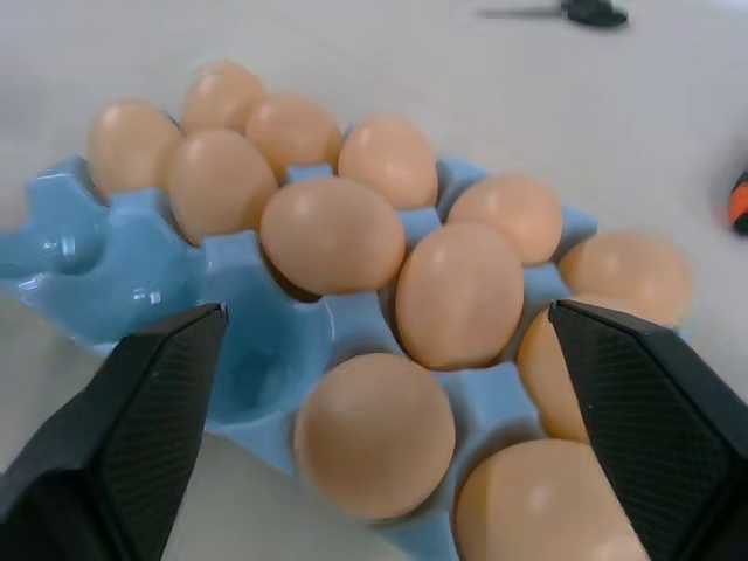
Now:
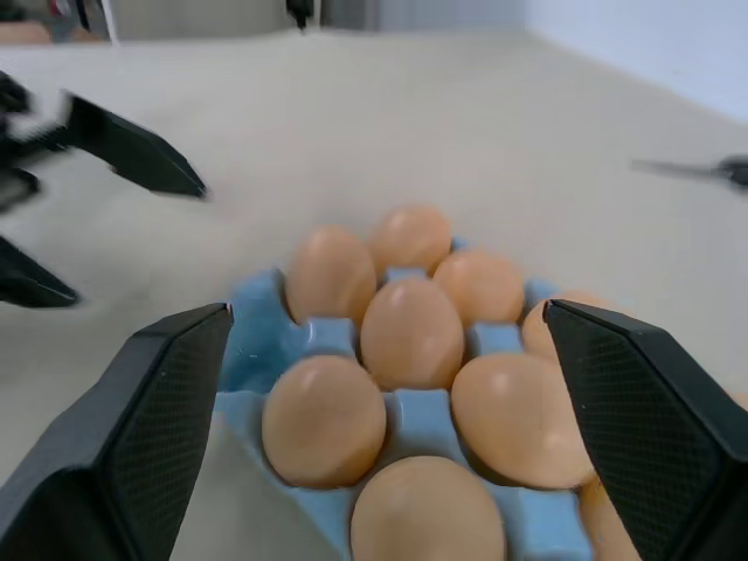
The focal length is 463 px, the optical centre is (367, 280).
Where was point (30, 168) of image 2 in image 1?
out of view
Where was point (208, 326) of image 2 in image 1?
on the gripper
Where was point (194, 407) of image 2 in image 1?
on the gripper
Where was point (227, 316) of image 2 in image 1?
on the gripper
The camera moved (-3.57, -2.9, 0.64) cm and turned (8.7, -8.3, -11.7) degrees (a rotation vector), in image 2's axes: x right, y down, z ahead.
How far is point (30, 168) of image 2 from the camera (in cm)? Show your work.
Same point in image 1: out of view, so can't triangulate
Estimated depth: about 19.9 cm
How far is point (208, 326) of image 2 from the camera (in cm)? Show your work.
Same point in image 1: it moves with the camera, so can't triangulate
Estimated depth: about 8.8 cm
